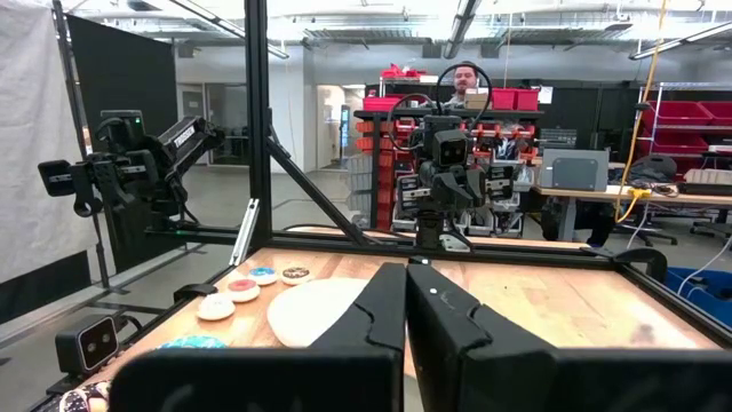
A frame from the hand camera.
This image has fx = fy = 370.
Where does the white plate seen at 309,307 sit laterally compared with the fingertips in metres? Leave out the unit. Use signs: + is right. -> -0.092
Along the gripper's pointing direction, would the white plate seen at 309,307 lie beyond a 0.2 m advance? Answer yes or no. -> Yes.
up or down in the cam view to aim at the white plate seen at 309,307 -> down
